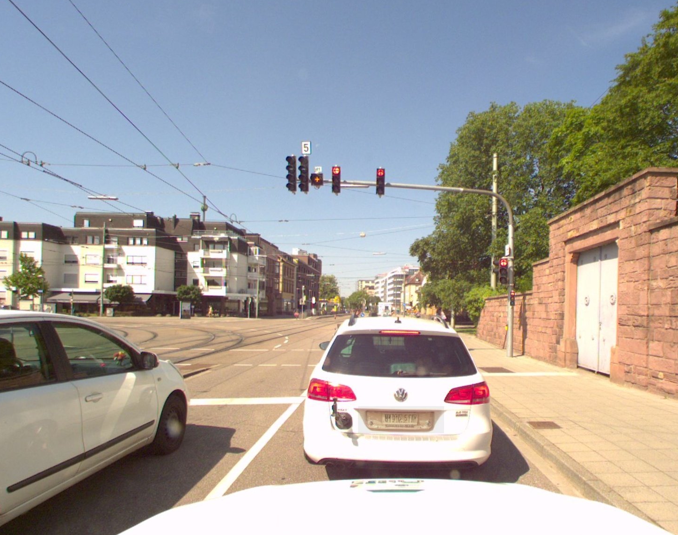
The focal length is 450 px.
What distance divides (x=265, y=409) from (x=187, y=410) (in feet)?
5.34

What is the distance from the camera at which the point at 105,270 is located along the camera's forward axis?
68.8 m

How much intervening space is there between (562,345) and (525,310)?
353 cm

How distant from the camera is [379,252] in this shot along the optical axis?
58319mm

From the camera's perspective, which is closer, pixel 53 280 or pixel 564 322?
pixel 564 322

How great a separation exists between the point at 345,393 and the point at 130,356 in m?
2.20

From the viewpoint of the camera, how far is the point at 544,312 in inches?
492

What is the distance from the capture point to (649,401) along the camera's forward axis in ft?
20.7

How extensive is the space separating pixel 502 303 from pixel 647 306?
33.0 feet

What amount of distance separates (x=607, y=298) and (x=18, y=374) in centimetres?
1016

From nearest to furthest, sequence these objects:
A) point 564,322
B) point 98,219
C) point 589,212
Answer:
point 589,212, point 564,322, point 98,219

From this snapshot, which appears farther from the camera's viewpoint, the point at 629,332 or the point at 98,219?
the point at 98,219

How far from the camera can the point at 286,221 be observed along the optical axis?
21.6m

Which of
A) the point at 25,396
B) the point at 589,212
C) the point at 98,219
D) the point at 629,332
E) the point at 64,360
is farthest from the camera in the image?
the point at 98,219

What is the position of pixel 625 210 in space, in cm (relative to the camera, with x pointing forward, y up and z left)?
(835, 108, -553)

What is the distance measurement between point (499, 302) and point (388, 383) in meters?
15.6

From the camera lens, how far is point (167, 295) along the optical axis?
72.2m

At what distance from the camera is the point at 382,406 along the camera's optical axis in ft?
11.9

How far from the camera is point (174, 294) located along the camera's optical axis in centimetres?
7038

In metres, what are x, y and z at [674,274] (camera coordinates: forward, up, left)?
(6.75, -0.10, -5.35)

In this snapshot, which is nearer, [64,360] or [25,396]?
[25,396]

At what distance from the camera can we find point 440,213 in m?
27.1

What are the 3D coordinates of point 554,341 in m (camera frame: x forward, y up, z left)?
(11.61, -1.97, -5.84)
